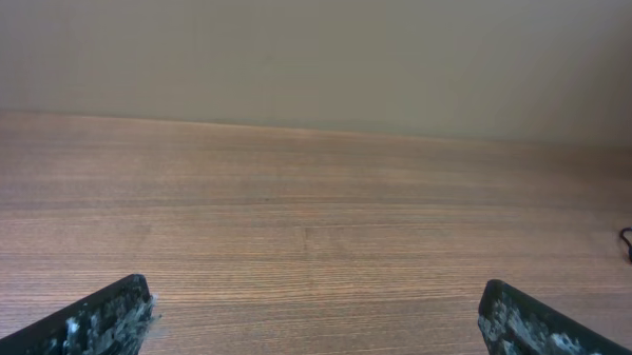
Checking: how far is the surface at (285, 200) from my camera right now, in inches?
~16.7 in.
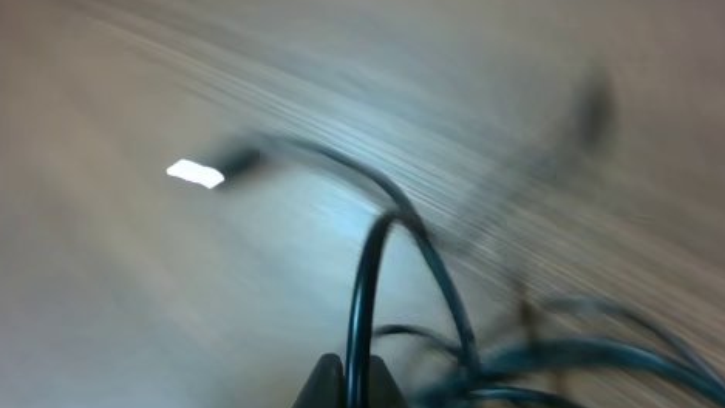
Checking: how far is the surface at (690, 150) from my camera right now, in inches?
~7.7 in.
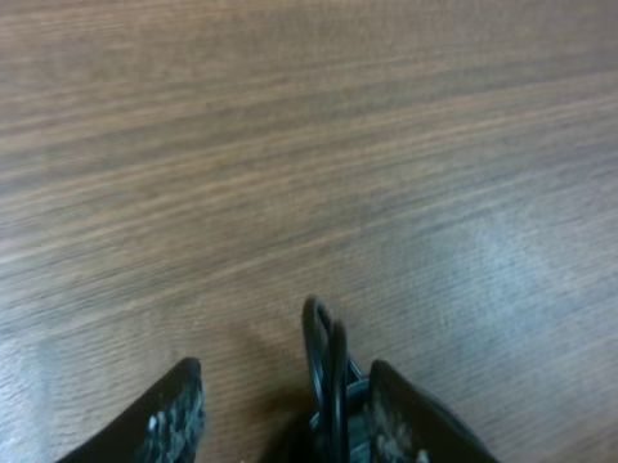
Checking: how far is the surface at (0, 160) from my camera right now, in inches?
~5.0 in.
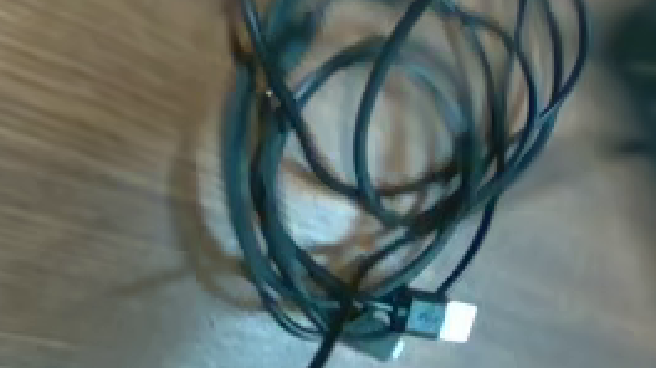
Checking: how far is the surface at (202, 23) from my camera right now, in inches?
~8.5 in.
